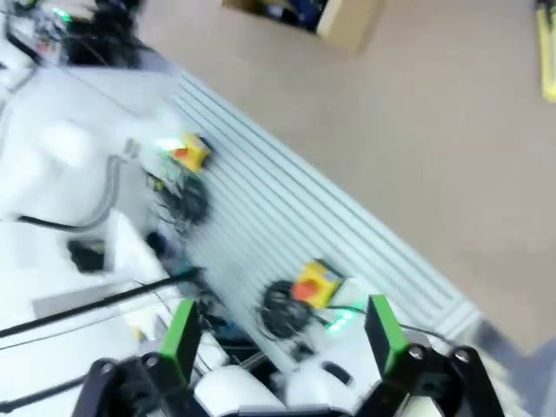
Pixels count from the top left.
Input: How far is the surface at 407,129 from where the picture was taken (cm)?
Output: roughly 39.8 cm
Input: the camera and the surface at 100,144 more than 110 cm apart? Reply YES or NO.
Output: NO
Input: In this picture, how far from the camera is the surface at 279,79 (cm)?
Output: roughly 51.5 cm
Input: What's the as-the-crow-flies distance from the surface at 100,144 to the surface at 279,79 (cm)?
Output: roughly 48.7 cm
